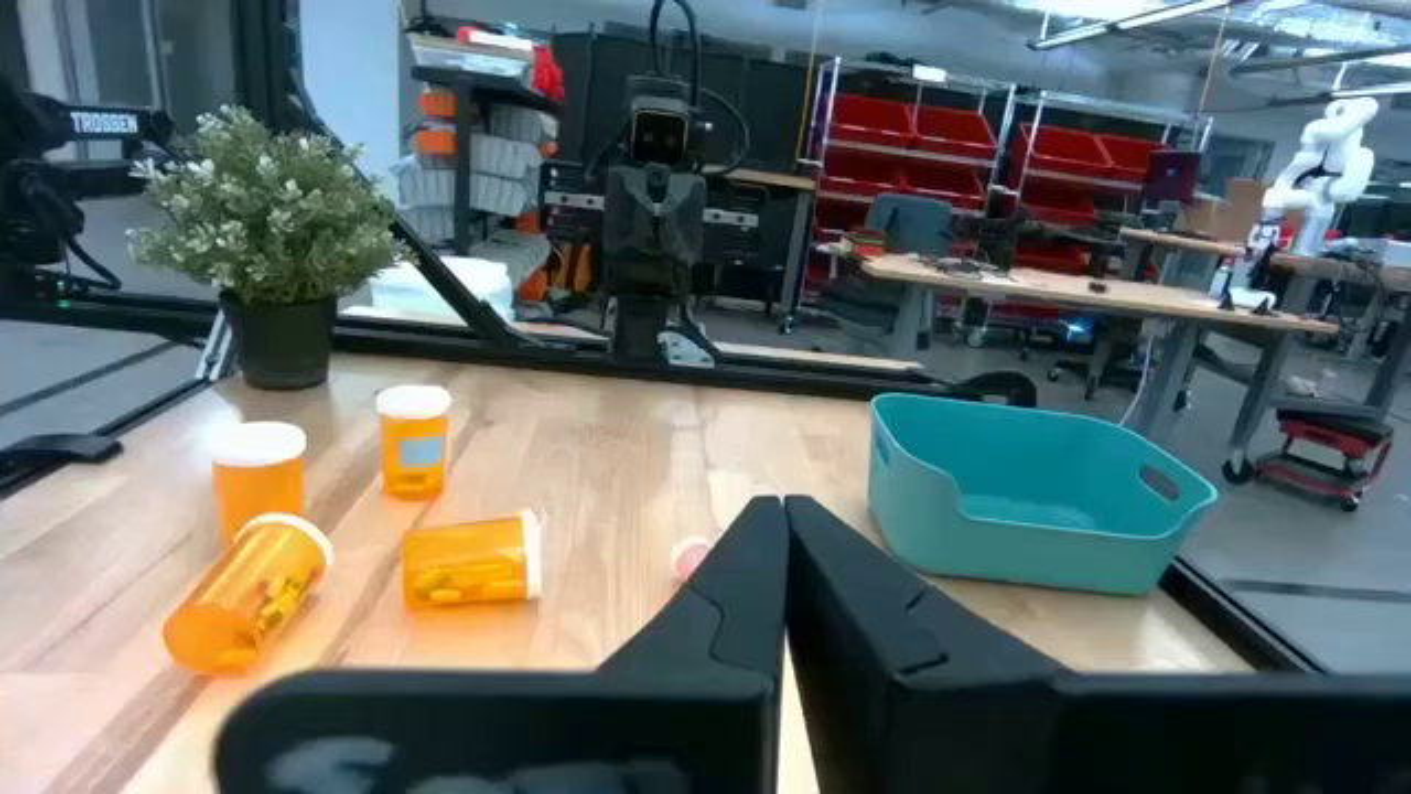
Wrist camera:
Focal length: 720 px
- What's the small bottle at (252, 592)'s width in inches?
= 1.5
- Please tell me the depth of the blue bin as seen from the camera. Report lengths in inches.
= 22.1
- What is the direct line distance between the blue bin at (1021, 495) and the small bottle at (252, 592) in inches?
= 20.2
